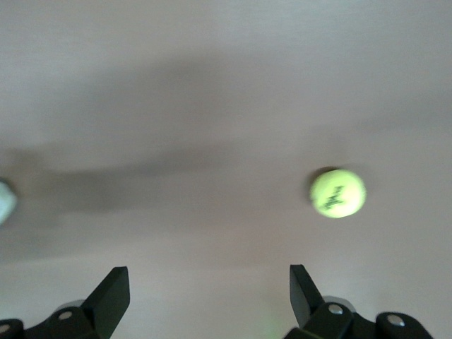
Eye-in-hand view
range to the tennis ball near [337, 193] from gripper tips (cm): 26
